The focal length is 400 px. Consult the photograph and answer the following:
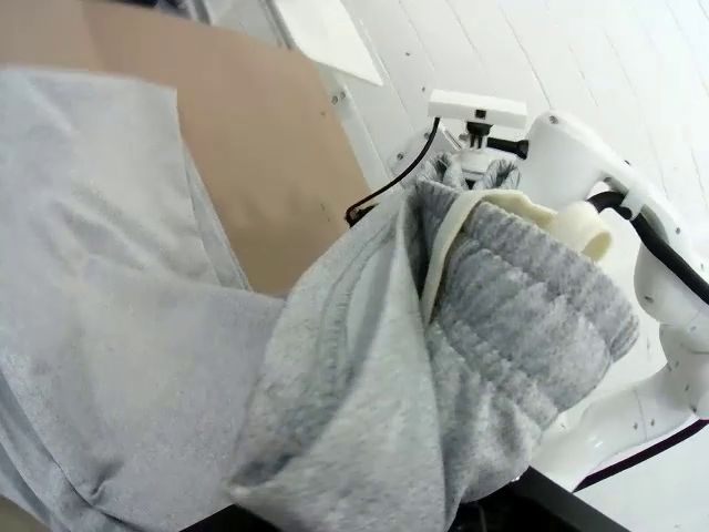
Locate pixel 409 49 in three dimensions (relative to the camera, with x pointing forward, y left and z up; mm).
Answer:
(1480, -231, 922)

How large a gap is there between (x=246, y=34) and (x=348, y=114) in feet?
3.854

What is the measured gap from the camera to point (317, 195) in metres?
0.585

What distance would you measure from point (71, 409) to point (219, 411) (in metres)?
0.133

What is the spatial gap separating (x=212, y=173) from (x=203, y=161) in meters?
0.016

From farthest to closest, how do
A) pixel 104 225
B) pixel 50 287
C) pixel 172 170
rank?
pixel 172 170 → pixel 104 225 → pixel 50 287

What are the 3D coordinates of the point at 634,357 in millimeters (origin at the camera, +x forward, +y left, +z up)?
(1548, -1334, -409)

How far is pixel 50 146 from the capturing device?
23.7 centimetres

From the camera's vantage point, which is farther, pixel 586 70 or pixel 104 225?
pixel 586 70

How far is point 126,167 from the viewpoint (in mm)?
302

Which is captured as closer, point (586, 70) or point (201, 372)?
point (201, 372)

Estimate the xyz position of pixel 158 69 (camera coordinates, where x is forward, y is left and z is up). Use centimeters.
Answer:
(36.4, 21.3, 22.1)

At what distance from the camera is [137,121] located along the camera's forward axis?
0.324m

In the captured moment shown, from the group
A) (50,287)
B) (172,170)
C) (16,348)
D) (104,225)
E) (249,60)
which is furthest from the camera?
(249,60)

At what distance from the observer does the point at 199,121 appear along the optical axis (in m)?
0.404

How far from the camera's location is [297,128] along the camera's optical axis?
1.960 ft

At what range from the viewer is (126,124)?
0.312 m

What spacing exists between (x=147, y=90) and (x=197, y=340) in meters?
0.257

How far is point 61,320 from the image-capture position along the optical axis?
219 mm

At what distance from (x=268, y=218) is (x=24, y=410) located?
34.0 cm

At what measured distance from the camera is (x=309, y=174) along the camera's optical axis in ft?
1.916

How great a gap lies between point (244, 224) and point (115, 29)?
0.269 m

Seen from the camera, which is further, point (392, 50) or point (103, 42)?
point (392, 50)
